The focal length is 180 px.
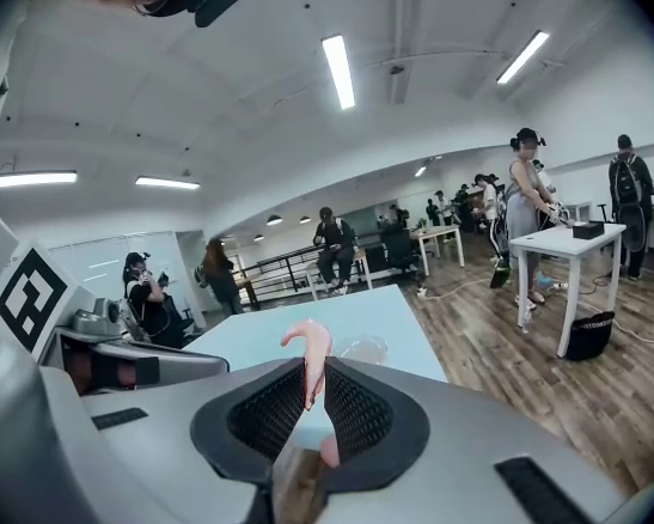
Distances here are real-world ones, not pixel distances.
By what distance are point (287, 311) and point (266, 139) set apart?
3418 millimetres

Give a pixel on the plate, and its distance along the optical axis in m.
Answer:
(360, 347), 0.494 m

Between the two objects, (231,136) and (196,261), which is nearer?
(231,136)

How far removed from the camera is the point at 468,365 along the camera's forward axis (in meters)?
0.949

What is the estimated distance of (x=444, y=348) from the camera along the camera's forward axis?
3.918 ft

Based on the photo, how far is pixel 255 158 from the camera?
10.409ft

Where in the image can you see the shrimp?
[310,365]

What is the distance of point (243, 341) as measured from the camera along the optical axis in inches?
29.10

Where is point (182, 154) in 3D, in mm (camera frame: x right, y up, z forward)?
(-2549, 1933, 2416)

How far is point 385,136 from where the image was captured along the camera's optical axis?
9.174ft

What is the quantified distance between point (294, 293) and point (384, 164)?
305.7 cm

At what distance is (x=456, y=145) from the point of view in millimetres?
2578

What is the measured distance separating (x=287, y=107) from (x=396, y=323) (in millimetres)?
3327

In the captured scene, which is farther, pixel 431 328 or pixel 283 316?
pixel 431 328

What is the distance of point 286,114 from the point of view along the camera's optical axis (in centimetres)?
249.4

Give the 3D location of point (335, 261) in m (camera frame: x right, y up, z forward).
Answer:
(0.115, 0.008, 2.462)

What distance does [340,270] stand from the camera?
2.381 metres

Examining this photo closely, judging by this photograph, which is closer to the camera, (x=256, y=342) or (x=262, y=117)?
(x=256, y=342)

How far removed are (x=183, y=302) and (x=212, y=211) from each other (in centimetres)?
211.5
